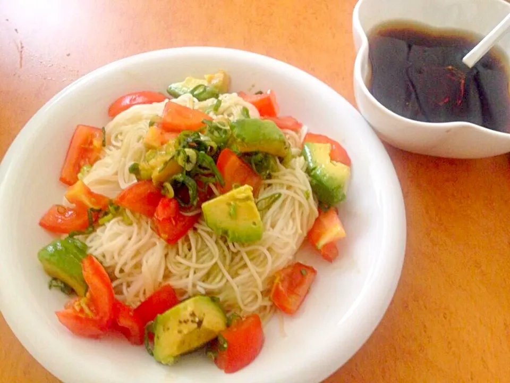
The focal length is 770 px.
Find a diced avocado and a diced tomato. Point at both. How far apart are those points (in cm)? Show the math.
Diced avocado: pixel (186, 327), depth: about 42.7 cm
Diced tomato: pixel (92, 304), depth: about 44.5 cm
Offset across the image: about 5.7 cm
Depth offset = 44.5 - 42.7 = 1.8 cm
Straight-line distance = sqrt(offset across the image^2 + depth offset^2) = sqrt(5.7^2 + 1.8^2) = 6.0 cm
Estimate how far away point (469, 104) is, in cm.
49.2
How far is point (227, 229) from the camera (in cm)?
45.3
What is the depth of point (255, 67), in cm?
53.3
